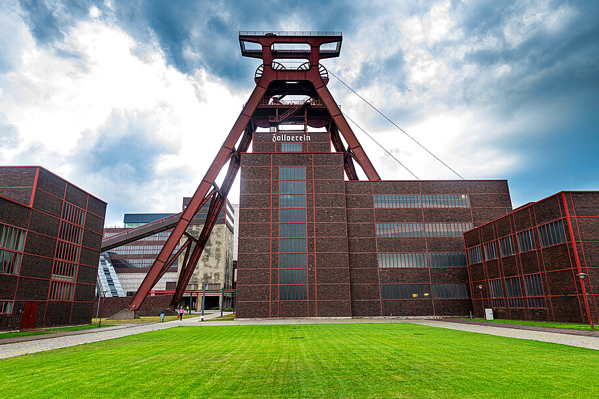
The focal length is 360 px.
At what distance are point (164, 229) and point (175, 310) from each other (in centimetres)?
1606

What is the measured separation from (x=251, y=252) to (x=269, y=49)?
93.1 feet

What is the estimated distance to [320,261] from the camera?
43.0 metres

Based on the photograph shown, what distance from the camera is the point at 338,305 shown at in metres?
41.5

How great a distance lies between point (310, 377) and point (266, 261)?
33.9 meters

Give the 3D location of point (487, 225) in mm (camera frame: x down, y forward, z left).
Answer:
(2848, 39288, -20592)

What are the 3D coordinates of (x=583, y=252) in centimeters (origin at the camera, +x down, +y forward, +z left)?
(383, 2628, -2075)

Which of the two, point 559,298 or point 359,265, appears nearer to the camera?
point 559,298

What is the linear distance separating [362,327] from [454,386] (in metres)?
19.9

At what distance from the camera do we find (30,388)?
8238mm

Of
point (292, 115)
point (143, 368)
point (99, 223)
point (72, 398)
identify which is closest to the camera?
point (72, 398)

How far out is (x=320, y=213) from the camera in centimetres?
4462

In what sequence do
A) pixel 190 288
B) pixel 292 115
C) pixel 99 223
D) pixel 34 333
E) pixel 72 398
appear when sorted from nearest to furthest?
1. pixel 72 398
2. pixel 34 333
3. pixel 99 223
4. pixel 292 115
5. pixel 190 288

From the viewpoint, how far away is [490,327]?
26029 mm

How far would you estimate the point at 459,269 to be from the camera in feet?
146

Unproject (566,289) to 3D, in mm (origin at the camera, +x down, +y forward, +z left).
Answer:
(6832, 27470, -20370)

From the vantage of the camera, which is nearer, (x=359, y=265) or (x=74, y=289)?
(x=74, y=289)

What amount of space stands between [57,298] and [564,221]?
43.6 meters

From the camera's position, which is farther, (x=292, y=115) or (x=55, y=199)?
(x=292, y=115)

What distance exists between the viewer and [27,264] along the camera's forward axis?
29385 mm

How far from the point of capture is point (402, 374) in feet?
30.7

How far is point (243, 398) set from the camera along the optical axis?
286 inches

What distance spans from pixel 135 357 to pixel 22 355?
5.35 m
